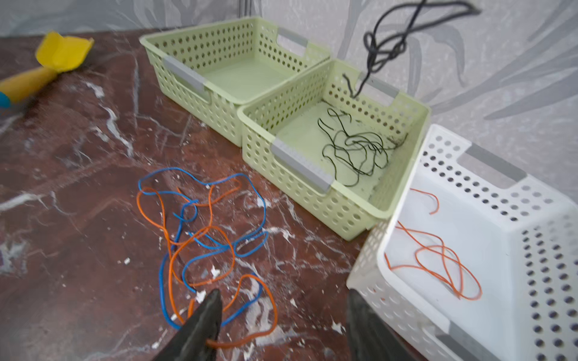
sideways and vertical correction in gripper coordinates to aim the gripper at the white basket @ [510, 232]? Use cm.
right: 36.9cm, down: 12.7cm
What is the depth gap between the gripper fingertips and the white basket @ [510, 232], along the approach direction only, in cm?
20.1cm
